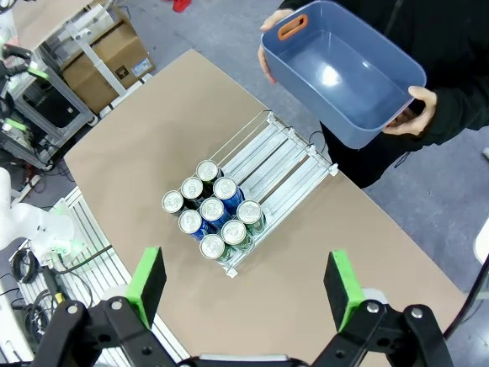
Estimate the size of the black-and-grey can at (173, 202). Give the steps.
Physical size ≈ 5.1 cm
Edges: (165, 211), (181, 195)
Size in the image = √((181 − 165)² + (211 − 195)²) = 23 px
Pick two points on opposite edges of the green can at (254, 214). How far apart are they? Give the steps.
Physical size ≈ 4.5 cm
Edges: (244, 222), (262, 210)
Size in the image = √((262 − 244)² + (222 − 210)²) = 22 px
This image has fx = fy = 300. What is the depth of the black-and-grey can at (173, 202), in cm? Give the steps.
Distance = focal length × physical size / size in the image = 300 × 5.1 / 23 = 66.5 cm
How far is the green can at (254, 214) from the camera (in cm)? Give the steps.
Distance = focal length × physical size / size in the image = 300 × 4.5 / 22 = 61.4 cm
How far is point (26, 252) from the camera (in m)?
0.953
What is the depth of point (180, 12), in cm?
239.1
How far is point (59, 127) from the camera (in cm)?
192.4
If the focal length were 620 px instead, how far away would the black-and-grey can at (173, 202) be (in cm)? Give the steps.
Distance = focal length × physical size / size in the image = 620 × 5.1 / 23 = 137.5 cm
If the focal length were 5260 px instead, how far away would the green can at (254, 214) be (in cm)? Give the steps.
Distance = focal length × physical size / size in the image = 5260 × 4.5 / 22 = 1075.9 cm
